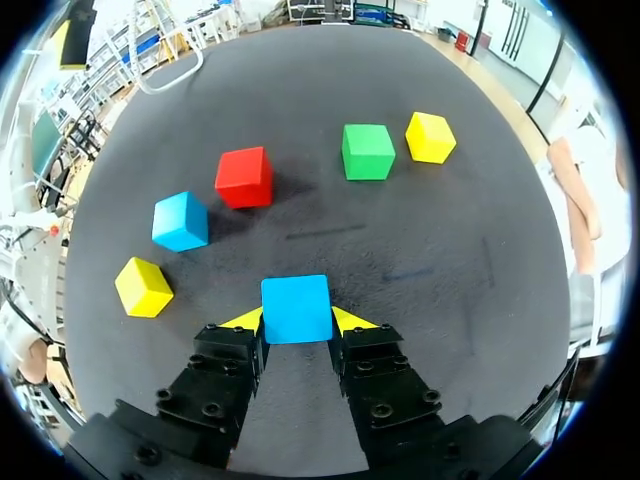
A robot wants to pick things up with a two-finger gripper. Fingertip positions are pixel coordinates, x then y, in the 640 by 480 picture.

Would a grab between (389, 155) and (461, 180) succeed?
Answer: No

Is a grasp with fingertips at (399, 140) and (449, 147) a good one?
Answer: Yes

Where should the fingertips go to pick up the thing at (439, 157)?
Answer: [[397, 137], [453, 153]]

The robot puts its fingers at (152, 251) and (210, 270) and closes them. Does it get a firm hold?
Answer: No

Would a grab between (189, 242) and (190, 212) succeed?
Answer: No

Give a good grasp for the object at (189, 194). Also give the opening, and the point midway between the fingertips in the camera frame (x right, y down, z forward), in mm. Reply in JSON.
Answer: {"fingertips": [[186, 190], [186, 274]], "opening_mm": 69, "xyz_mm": [-89, -3, 137]}

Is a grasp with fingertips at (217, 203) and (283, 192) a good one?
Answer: Yes

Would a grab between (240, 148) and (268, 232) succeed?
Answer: Yes

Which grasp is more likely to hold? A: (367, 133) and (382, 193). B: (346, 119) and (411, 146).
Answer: A

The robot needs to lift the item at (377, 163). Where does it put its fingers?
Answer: [[329, 159], [398, 160]]

